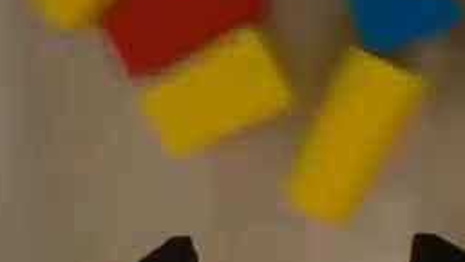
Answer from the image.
| the yellow cylinder at pixel x=353, y=136 est. width | 0.029 m |
| estimated depth of the yellow cylinder at pixel x=353, y=136 | 0.202 m |
| the yellow cylinder at pixel x=353, y=136 longest dimension | 0.062 m |
